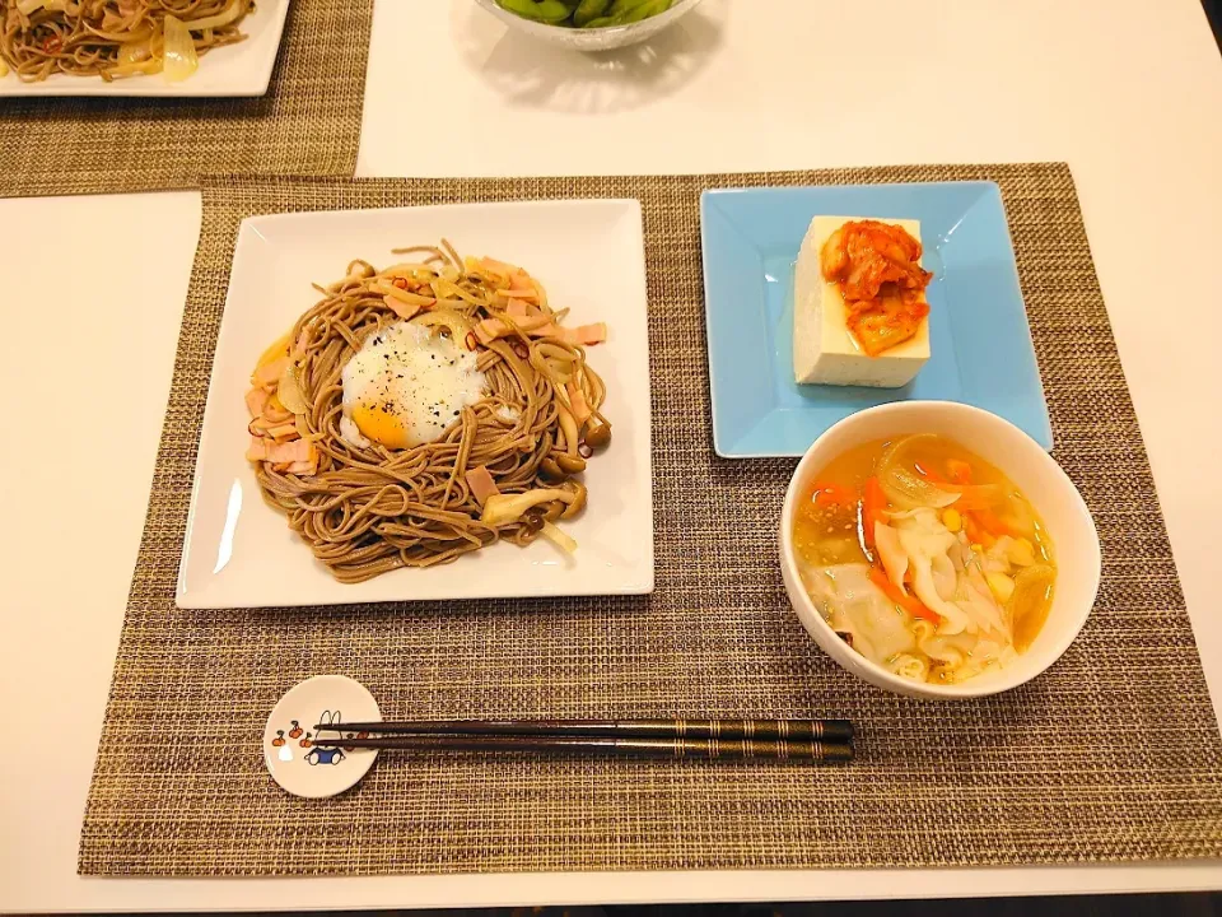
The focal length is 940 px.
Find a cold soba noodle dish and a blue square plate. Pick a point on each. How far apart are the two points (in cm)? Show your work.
Cold soba noodle dish: at (425, 415), depth: about 43.7 cm
Blue square plate: at (952, 294), depth: about 46.8 cm
Gap in the image plane: about 26.4 cm
Depth gap = 46.8 - 43.7 = 3.1 cm
Total distance = sqrt(gap in the image plane^2 + depth gap^2) = sqrt(26.4^2 + 3.1^2) = 26.6 cm
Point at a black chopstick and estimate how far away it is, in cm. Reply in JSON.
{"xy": [605, 746], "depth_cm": 39.1}
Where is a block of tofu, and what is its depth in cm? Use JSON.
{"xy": [831, 330], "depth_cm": 42.7}
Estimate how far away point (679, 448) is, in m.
0.46
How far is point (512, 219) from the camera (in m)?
0.48
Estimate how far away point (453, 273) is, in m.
0.47
